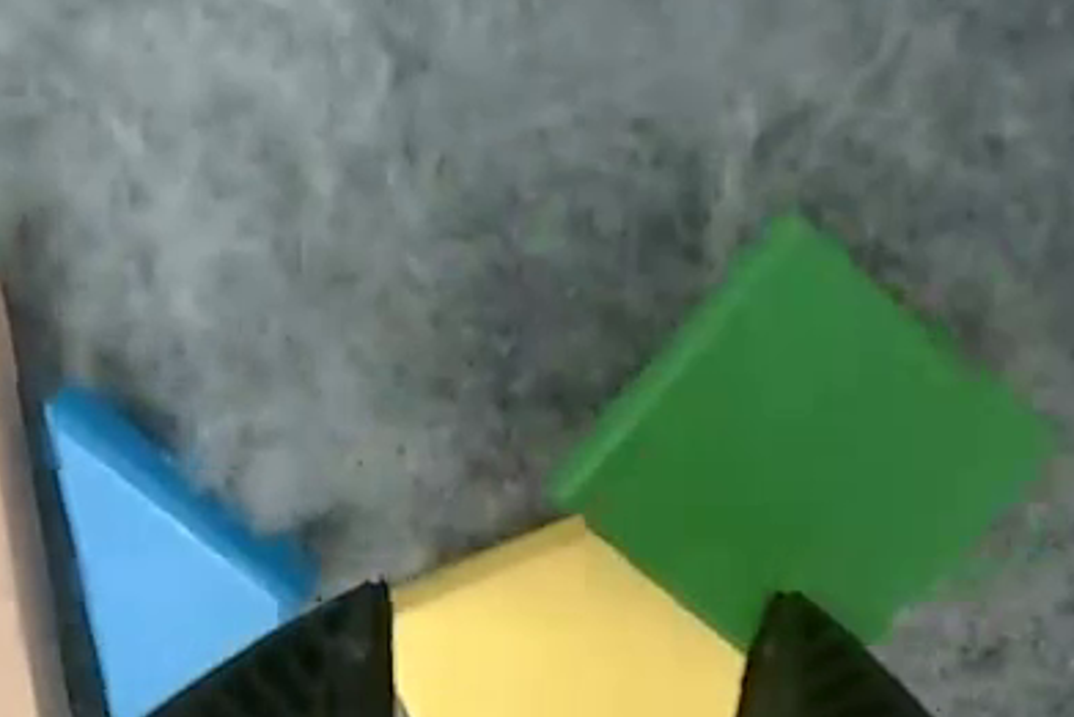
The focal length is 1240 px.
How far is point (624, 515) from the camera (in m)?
0.129
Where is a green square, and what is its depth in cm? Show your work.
Pixel: (811, 429)
Opposite edges: (685, 605), (925, 322)
Size in pixels = sqrt((925 - 685)**2 + (605 - 322)**2) = 371 px
Real size ~ 3.7 cm
Distance = focal length * real size / size in pixels = 1240 * 3.7 / 371 = 12.4 cm
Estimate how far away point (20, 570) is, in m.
0.135
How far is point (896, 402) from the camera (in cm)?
12.4
